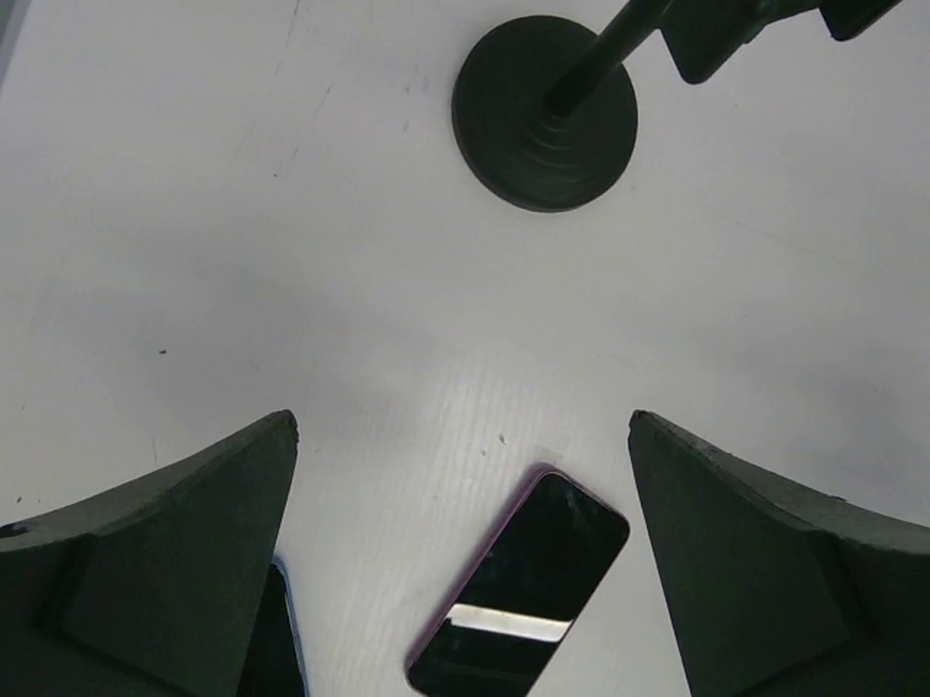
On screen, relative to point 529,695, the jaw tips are higher.
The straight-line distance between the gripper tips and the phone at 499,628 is 8.8 in.
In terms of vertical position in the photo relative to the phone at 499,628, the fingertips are further up.
